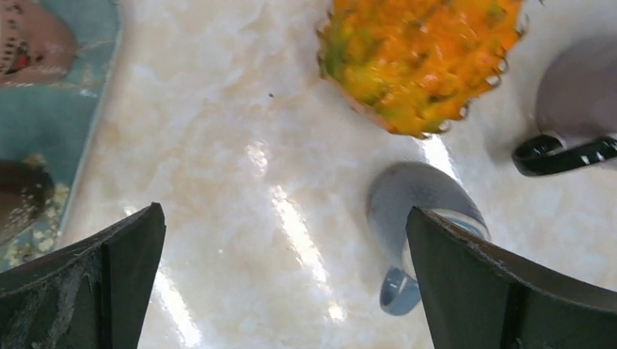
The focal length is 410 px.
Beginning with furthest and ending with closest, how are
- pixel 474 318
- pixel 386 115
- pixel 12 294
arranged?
pixel 386 115 > pixel 474 318 > pixel 12 294

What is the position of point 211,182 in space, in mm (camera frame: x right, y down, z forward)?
(-74, 5, 305)

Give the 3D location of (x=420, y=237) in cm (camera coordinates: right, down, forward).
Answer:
(3.7, 2.1, 13.6)

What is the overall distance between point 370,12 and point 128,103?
0.197 meters

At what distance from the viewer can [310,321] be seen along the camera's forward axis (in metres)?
0.319

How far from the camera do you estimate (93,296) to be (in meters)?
0.095

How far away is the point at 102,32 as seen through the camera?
0.943 ft

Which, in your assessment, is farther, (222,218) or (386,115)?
(222,218)

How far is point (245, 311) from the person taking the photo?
0.320 m

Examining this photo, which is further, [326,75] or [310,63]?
[310,63]

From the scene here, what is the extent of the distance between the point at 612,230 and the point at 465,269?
26.5 cm

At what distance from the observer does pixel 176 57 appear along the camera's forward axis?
0.292m

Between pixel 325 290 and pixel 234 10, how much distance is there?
218mm

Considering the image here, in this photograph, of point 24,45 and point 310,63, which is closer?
point 24,45

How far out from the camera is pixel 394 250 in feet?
0.762

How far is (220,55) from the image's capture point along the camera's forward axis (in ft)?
0.953

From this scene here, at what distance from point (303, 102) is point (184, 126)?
9.0 centimetres

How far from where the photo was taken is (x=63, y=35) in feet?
0.883

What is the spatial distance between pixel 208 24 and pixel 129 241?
21.6 cm

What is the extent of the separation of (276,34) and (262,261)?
0.169 metres

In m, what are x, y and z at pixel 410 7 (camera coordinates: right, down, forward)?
(0.047, -0.078, 0.187)

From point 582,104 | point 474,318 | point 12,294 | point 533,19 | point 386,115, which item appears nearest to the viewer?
point 12,294

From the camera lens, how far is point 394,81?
198 mm
